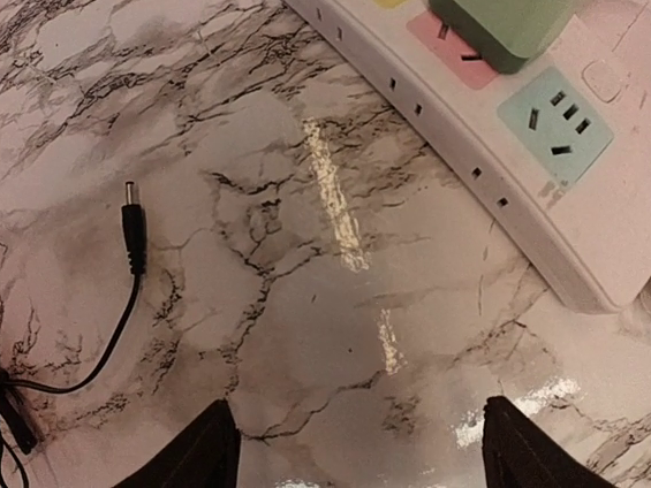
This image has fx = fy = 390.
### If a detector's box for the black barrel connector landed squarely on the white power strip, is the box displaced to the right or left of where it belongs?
right

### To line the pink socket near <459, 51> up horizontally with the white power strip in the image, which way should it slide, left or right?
right

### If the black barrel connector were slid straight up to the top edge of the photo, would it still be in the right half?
no

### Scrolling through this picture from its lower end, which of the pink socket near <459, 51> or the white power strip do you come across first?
the white power strip

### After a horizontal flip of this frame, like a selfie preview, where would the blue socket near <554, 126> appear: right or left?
left

